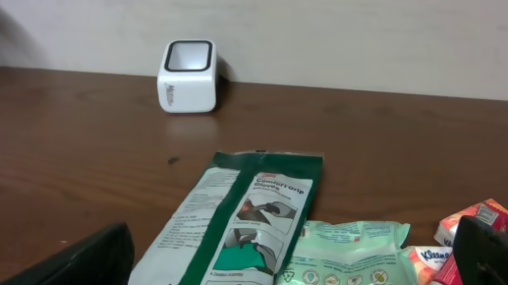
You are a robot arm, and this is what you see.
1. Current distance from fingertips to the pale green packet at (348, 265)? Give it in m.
Close to 0.187 m.
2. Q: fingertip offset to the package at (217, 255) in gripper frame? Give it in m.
Go 0.057 m left, 0.125 m down and 0.118 m forward.
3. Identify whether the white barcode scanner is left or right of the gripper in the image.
Left, as far as I can tell.
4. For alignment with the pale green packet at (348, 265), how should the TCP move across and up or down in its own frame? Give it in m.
To line the gripper up with the pale green packet at (348, 265) in its own frame, it should move 0.048 m right and 0.136 m down.
